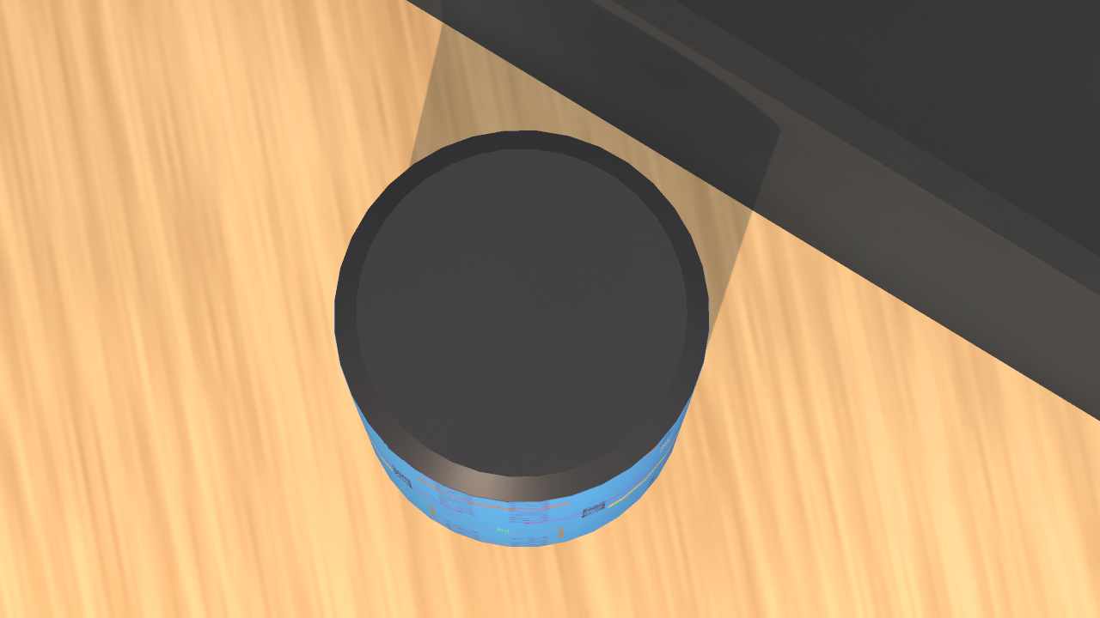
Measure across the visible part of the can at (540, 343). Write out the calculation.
Physical size ≈ 6.5 cm
Edge pixels: (339, 272), (690, 397)
Size in pixels = √((690 - 339)² + (397 - 272)²) = 373 px
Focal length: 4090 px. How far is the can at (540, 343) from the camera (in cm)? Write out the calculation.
Depth = focal length × physical size / size in pixels = 4090 × 6.5 / 373 = 71.3 cm
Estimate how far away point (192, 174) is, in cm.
84.0
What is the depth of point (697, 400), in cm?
83.5
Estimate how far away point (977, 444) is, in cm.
83.4
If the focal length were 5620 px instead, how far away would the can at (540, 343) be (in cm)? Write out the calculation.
Depth = focal length × physical size / size in pixels = 5620 × 6.5 / 373 = 97.9 cm
